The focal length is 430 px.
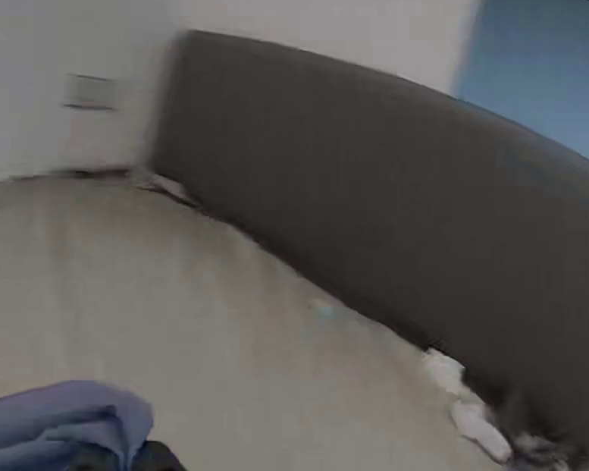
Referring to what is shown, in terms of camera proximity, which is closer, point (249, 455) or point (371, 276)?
point (249, 455)

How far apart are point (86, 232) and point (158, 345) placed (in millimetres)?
391

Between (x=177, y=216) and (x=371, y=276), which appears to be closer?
(x=371, y=276)

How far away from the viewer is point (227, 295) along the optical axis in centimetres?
84.1

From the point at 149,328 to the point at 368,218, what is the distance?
51.9 centimetres

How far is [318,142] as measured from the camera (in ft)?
3.240

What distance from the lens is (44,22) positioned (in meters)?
0.880

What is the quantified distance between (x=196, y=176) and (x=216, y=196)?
0.094 meters

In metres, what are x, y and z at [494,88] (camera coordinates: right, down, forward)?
(0.513, -0.347, 0.987)

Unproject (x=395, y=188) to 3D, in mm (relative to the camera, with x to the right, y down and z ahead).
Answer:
(213, -96, 901)

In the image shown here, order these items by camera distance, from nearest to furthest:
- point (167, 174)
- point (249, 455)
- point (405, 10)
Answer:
point (249, 455)
point (405, 10)
point (167, 174)

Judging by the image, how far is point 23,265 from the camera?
660mm

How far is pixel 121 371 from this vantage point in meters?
0.538

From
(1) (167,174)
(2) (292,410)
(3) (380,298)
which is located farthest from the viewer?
(1) (167,174)

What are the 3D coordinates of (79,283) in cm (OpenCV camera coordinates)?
(-37.2, 8.4, 68.3)

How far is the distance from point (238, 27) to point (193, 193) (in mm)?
586

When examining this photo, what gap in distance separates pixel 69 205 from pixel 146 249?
0.858 ft

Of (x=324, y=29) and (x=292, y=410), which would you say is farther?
(x=324, y=29)

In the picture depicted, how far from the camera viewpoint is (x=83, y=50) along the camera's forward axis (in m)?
1.008

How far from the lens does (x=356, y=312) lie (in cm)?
98.5

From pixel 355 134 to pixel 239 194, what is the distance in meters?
0.357

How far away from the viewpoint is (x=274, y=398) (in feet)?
2.032

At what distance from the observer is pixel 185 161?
1231 millimetres
